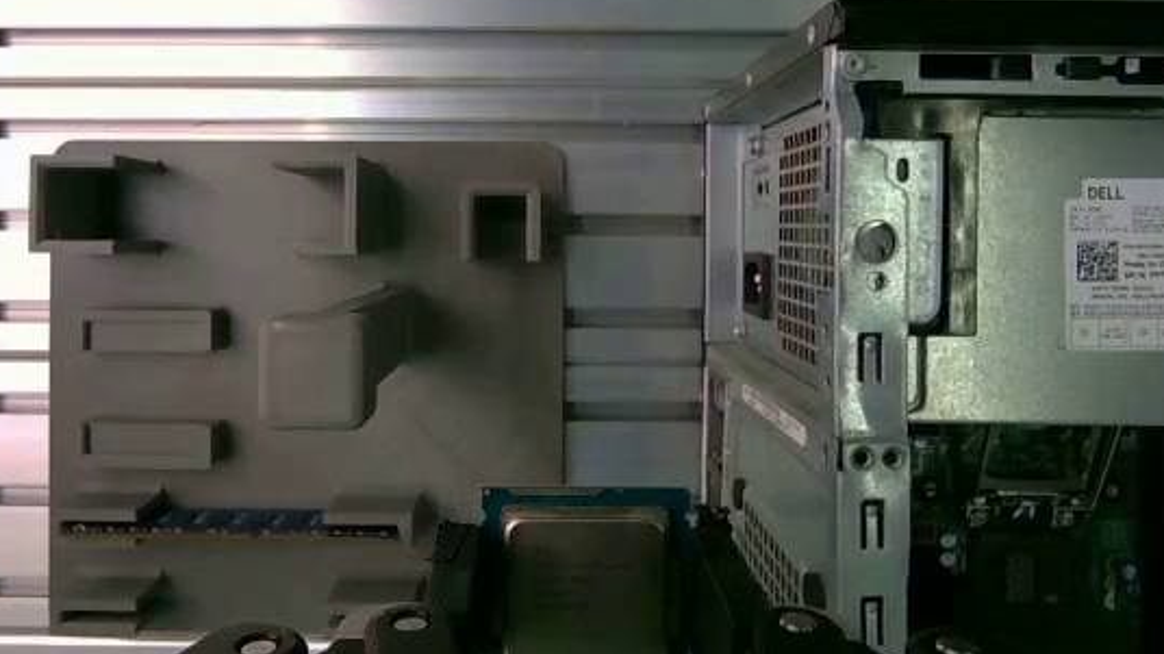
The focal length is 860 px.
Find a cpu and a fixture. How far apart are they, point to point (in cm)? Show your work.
Cpu: pixel (585, 589), depth ≈ 14.7 cm
Fixture: pixel (309, 385), depth ≈ 22.3 cm
Difference in the image plane ≈ 7.1 cm
Depth difference = 22.3 - 14.7 = 7.6 cm
Distance = √(difference in the image plane² + depth difference²) = √(7.1² + 7.6²) = 10.4 cm
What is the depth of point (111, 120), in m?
0.37
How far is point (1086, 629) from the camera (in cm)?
34.9
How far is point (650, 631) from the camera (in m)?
0.15
